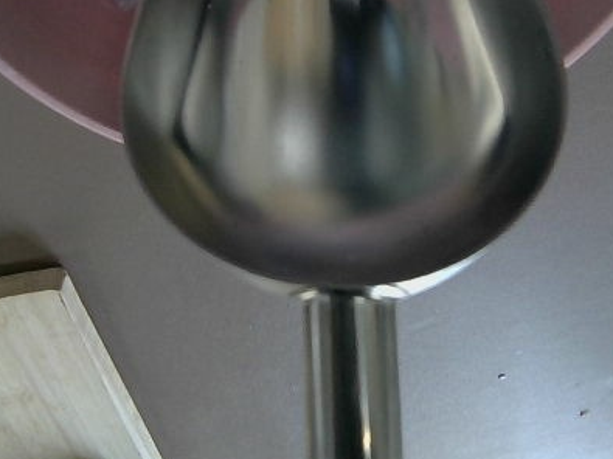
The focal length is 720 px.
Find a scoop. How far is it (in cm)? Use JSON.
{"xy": [340, 124], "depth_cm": 14.4}
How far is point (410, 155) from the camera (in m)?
0.141
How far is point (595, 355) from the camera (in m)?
0.433
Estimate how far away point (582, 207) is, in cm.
36.1
